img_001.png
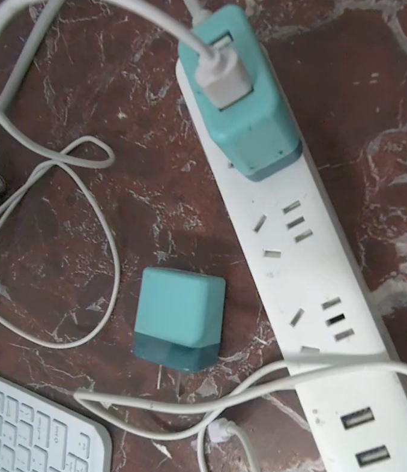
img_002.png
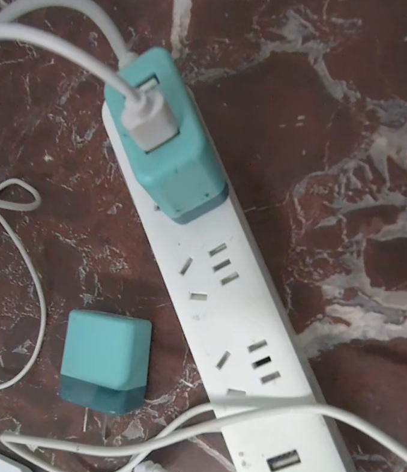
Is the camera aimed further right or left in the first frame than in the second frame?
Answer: left
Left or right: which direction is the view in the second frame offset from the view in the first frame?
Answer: right
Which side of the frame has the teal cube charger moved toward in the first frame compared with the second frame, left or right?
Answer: right
